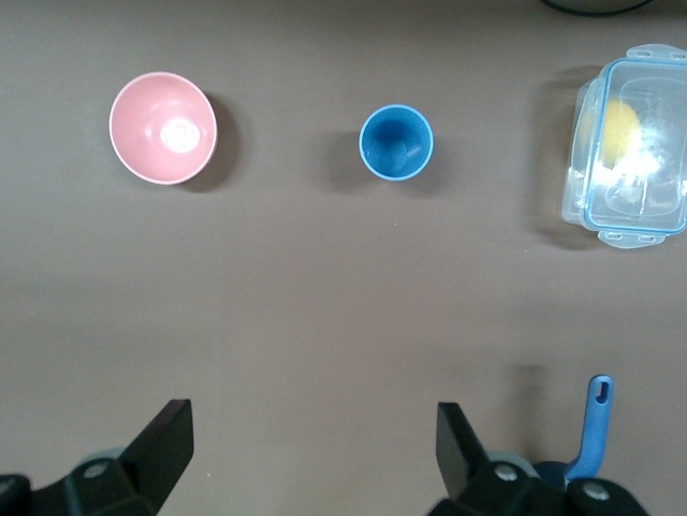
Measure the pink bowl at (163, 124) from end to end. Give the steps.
Real span ≈ 13.6 cm
Endpoints: (125, 165), (199, 91)
Apparent span = sqrt((199 - 125)^2 + (165 - 91)^2) = 105 px
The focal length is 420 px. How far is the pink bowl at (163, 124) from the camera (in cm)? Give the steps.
Distance = focal length * real span / apparent span = 420 * 13.6 / 105 = 54.4 cm
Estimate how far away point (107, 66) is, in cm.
55.9
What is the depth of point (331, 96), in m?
0.56
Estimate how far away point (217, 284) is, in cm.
59.7
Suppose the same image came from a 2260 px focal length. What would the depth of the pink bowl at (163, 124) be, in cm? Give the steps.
Distance = focal length * real span / apparent span = 2260 * 13.6 / 105 = 292.7 cm
